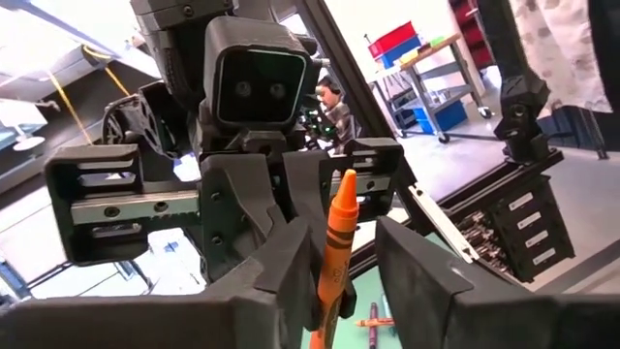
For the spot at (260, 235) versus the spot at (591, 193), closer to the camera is the spot at (260, 235).
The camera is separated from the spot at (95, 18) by two hundred seven centimetres.
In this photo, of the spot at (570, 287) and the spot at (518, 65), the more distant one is the spot at (570, 287).
